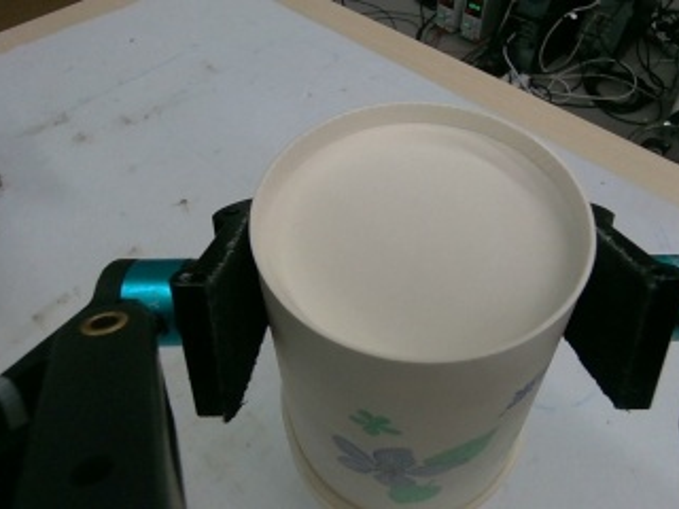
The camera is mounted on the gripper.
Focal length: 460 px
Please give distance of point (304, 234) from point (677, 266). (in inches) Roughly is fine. Around 3 inches.
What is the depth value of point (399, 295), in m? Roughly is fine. Looks like 0.08 metres.
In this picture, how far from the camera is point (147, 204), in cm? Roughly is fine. Estimated at 35 centimetres.
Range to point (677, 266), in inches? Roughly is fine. I'd say 3 inches.
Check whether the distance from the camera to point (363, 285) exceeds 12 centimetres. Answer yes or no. No
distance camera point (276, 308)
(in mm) It's 80 millimetres away.
